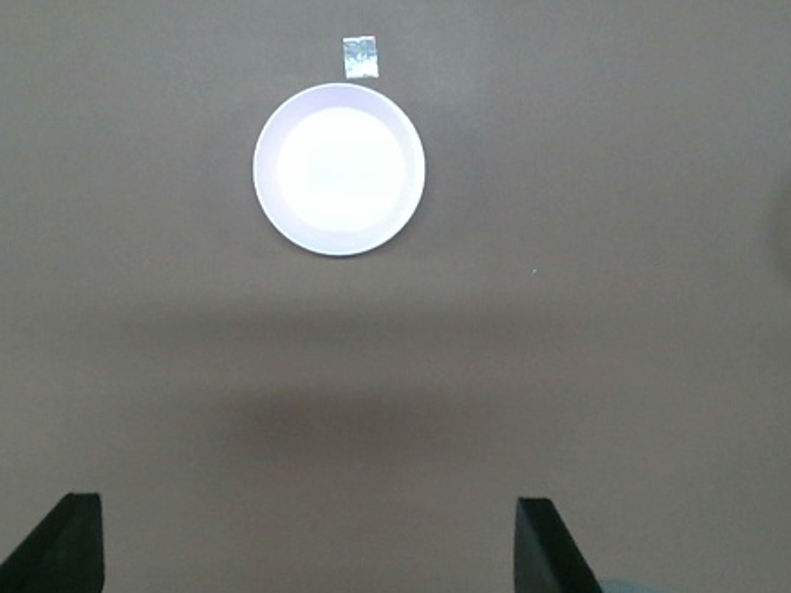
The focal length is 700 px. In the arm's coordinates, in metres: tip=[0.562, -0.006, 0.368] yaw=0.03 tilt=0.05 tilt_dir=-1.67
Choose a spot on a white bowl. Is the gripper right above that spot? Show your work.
White bowl: pixel (340, 165)
Spot straight below the gripper: (345, 262)
Offset right in the picture ≈ -0.003 m
Offset up in the picture ≈ 0.073 m
Picture right, in the arm's axes = (cos(yaw), sin(yaw)) = (cos(0.03), sin(0.03)) = (1.000, 0.030)
Picture up, in the arm's axes = (-sin(yaw), cos(yaw)) = (-0.030, 1.000)
Move = offset right × picture right + offset up × picture up = -0.003 × (1.000, 0.030) + 0.073 × (-0.030, 1.000) = (-0.005, 0.073) m
Target = tip + move = (0.562, -0.006) + (-0.005, 0.073) = (0.557, 0.067) m
Distance to move = √((-0.005)² + 0.073²) = 0.073 m
Lined up (within 0.02 m)? 0.073 ≥ 0.02, so no
